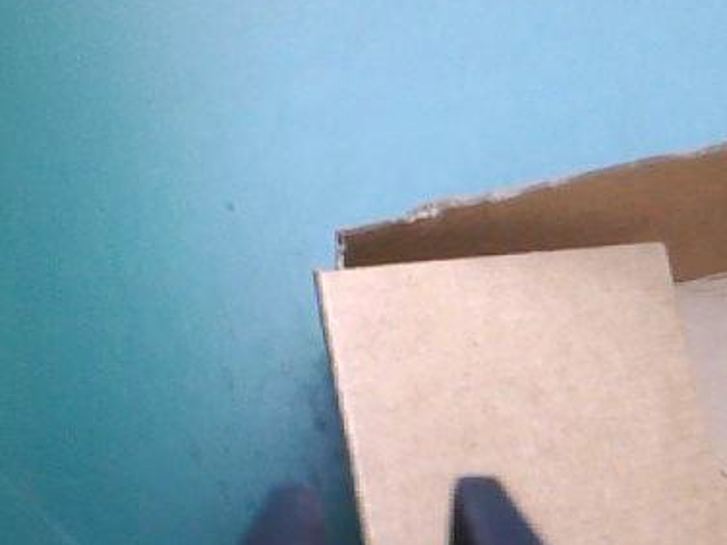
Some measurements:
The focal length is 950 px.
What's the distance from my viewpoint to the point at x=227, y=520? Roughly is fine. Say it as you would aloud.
Three hundred six millimetres.
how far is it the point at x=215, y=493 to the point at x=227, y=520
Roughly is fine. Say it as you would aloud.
Nine millimetres.
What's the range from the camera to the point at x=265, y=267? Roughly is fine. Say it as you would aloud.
Three hundred twenty-four millimetres.
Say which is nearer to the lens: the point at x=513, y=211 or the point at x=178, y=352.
The point at x=513, y=211.
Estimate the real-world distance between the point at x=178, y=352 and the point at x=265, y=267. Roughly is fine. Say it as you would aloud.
Forty millimetres.
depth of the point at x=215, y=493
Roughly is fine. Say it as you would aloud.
Three hundred eight millimetres.
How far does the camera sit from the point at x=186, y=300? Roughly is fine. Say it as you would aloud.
Three hundred twenty-one millimetres.
